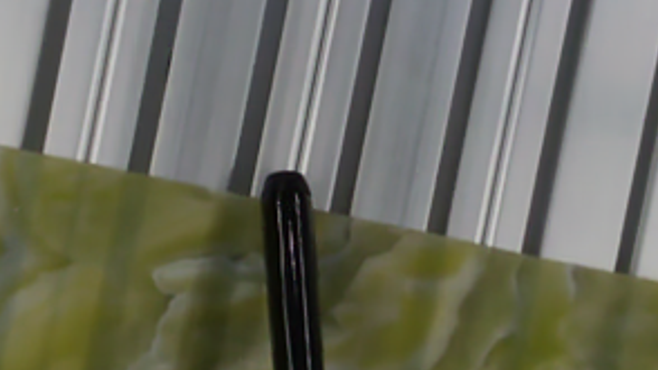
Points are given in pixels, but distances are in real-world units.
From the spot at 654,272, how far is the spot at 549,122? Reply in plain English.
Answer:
The spot at 549,122 lies at a distance from the spot at 654,272 of about 76 mm.
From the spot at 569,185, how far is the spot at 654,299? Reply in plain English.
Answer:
The spot at 654,299 lies at a distance from the spot at 569,185 of about 59 mm.
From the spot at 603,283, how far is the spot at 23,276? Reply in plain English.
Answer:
The spot at 23,276 lies at a distance from the spot at 603,283 of about 229 mm.
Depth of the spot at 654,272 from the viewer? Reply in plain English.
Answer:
The distance from the camera to the spot at 654,272 is 413 mm.
